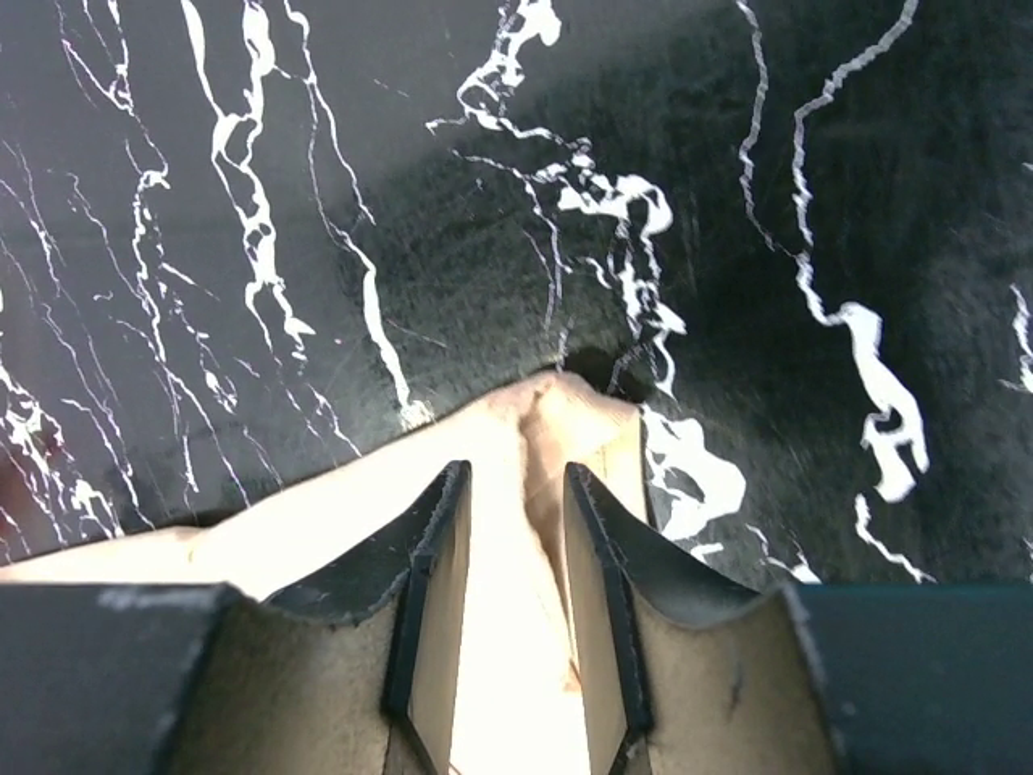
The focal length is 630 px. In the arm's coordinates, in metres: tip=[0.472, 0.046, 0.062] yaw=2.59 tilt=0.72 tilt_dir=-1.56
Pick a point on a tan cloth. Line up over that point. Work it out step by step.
Tan cloth: at (575, 420)
Going straight down, the gripper lands at: (573, 429)
Error right in the image ≈ 0.000 m
Error up in the image ≈ 0.002 m
Image right, in the arm's axes = (cos(yaw), sin(yaw)) = (cos(2.59), sin(2.59)) = (-0.852, 0.524)
Image up, in the arm's axes = (-sin(yaw), cos(yaw)) = (-0.524, -0.852)
Move = error right × image right + error up × image up = 0.000 × (-0.852, 0.524) + 0.002 × (-0.524, -0.852) = (-0.001, -0.002) m
New position = tip + move = (0.472, 0.046) + (-0.001, -0.002) = (0.471, 0.044) m
Distance to move = √((-0.001)² + (-0.002)²) = 0.002 m
Lined up to begin with (within 0.02 m)? 0.002 < 0.02, so yes
